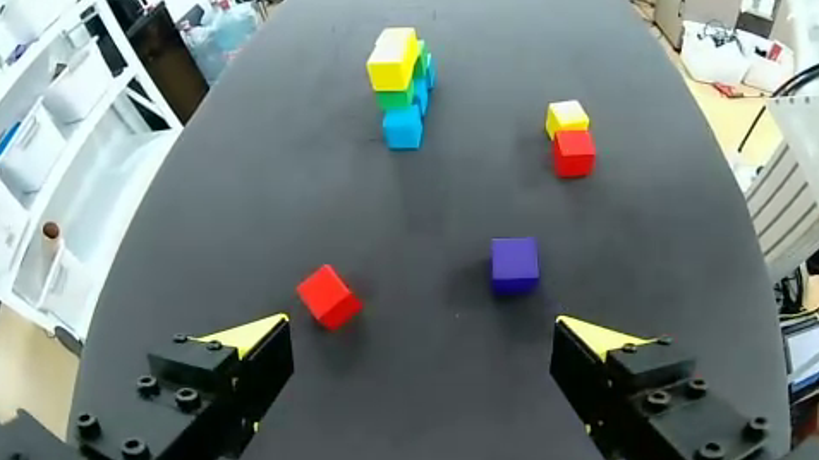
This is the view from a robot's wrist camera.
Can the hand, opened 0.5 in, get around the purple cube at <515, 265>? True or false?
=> False.
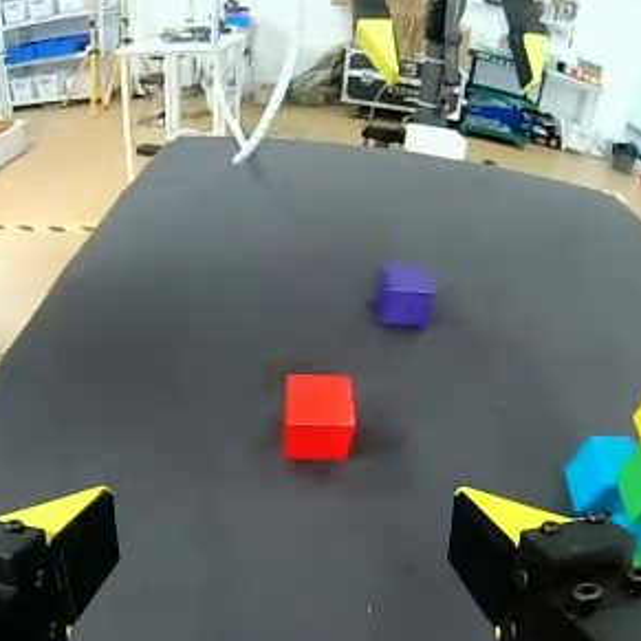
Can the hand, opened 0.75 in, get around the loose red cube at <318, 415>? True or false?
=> False.
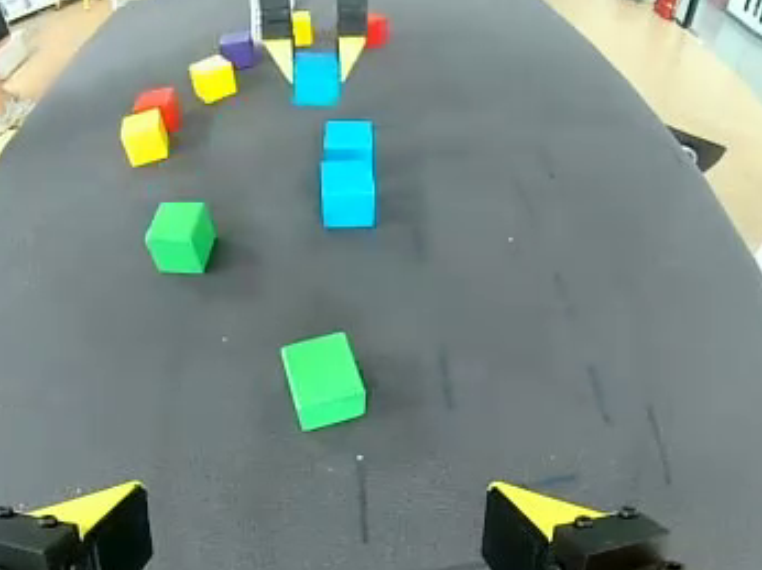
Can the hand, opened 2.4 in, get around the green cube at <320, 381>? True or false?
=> True.
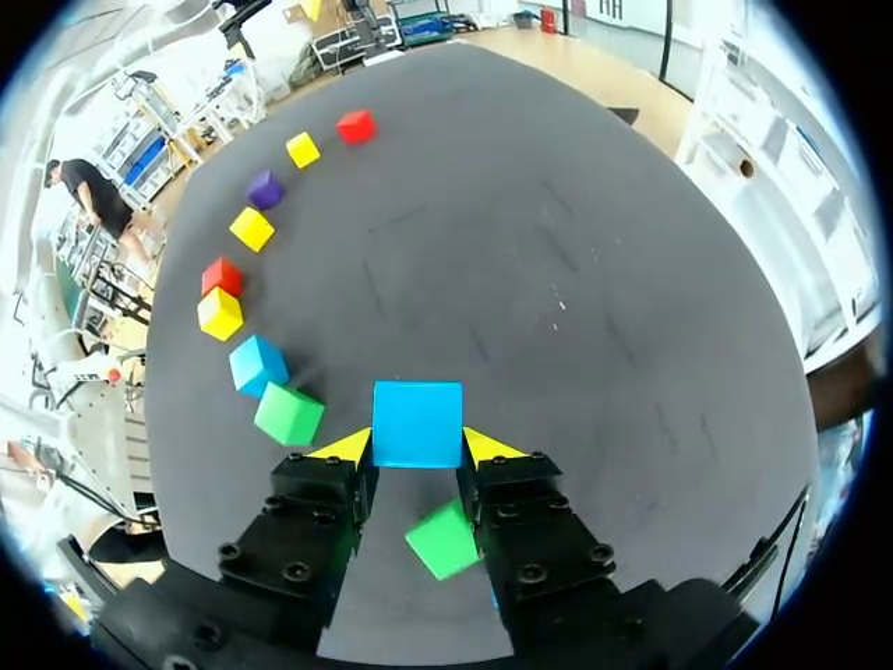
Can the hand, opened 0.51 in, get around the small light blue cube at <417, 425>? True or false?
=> False.
